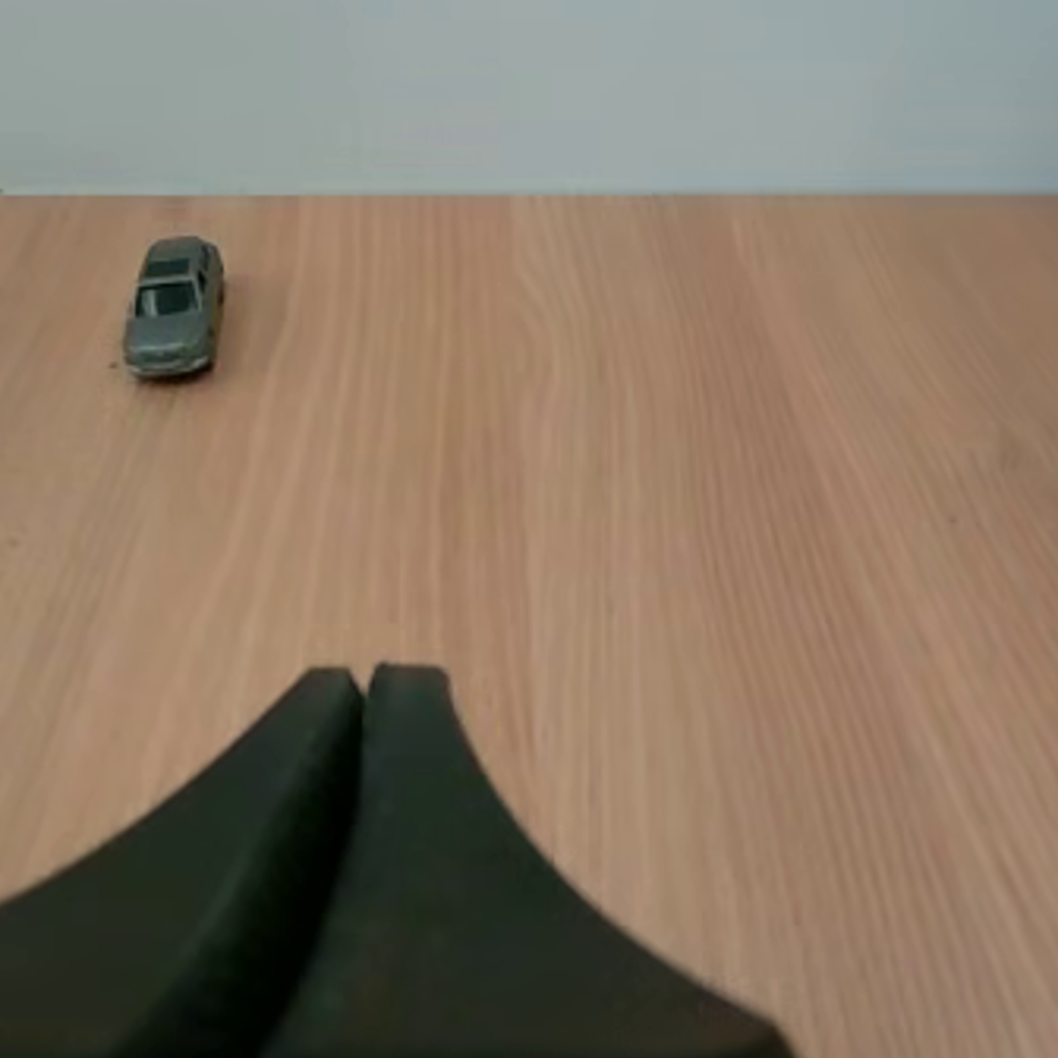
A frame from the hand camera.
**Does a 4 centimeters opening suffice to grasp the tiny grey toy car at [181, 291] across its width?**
yep

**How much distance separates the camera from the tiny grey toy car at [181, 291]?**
38.5 centimeters

